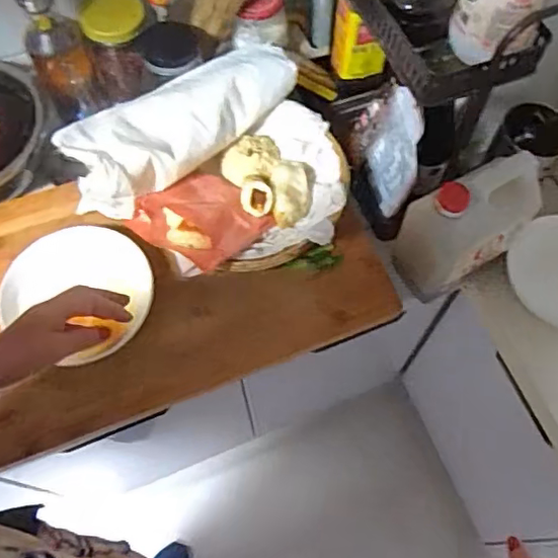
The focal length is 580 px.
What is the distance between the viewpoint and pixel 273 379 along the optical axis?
5.014 ft

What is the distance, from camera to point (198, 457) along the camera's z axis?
1.464 metres

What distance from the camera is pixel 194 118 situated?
755 mm

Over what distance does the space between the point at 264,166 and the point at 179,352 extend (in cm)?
27.8

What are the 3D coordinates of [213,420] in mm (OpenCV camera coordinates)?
(-165, 359, 1514)

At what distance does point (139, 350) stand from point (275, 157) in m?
0.320

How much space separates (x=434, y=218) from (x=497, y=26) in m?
0.216

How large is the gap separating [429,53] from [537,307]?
1.412ft

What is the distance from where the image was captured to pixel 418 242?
2.341 ft

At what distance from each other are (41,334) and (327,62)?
66.8cm

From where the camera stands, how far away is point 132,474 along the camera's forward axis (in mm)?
1429

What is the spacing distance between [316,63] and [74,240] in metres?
0.495

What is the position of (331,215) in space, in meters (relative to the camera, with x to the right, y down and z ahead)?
(0.069, -0.083, 0.749)

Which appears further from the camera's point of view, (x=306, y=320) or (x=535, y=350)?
(x=535, y=350)

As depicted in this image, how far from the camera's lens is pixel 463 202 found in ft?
2.114

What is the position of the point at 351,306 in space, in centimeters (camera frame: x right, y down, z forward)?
(9.8, 3.6, 77.9)

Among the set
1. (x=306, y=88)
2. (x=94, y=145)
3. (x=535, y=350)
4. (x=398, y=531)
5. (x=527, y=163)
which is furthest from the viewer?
(x=398, y=531)

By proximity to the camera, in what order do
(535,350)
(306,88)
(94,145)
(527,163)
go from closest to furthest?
(527,163) → (94,145) → (535,350) → (306,88)

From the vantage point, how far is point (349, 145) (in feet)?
3.021

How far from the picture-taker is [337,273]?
0.805 m

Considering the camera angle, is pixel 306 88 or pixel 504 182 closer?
pixel 504 182

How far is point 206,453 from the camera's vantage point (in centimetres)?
147.3

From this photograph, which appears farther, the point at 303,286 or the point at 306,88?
the point at 306,88
